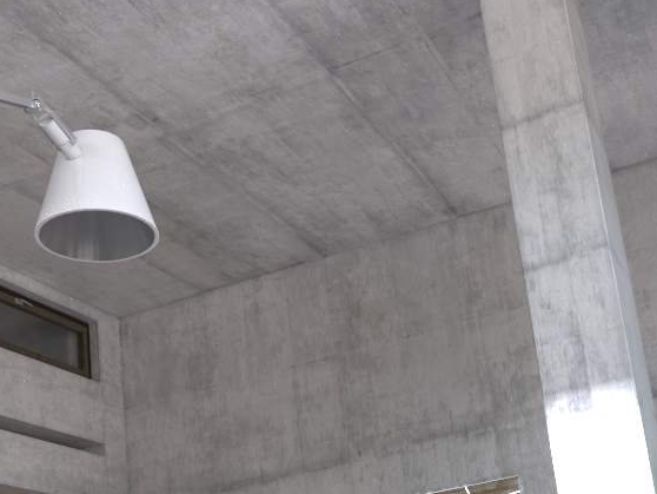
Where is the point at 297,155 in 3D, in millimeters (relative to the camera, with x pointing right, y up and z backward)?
(-215, 640, -7752)

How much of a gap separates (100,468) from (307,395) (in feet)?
6.51

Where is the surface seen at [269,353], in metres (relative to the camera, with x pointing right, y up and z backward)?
(-0.53, -0.94, -9.26)

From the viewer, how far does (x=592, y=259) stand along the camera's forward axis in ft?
15.0

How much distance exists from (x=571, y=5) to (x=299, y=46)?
190cm

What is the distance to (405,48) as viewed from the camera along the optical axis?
22.1 ft

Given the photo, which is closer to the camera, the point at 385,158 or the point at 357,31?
the point at 357,31

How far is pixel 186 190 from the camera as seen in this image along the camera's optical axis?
318 inches

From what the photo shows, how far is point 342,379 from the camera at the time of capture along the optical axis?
883 centimetres

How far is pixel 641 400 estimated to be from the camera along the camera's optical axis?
14.2 feet

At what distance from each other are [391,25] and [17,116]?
2466 mm

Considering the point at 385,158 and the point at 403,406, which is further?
the point at 403,406

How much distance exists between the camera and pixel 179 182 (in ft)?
26.1

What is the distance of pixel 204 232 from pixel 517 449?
10.2 ft

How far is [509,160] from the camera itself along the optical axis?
4.94 metres

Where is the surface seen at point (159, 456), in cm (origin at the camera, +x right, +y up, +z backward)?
(-155, -190, -941)

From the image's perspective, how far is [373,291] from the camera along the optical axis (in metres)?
8.99

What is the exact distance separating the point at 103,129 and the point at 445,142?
2390 millimetres

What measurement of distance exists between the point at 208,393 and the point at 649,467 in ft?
19.1

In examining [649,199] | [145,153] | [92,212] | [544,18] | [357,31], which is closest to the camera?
[92,212]

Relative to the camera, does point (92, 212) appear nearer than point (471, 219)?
Yes

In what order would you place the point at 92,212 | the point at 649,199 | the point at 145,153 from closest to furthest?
the point at 92,212
the point at 145,153
the point at 649,199

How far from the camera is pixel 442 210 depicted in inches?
344
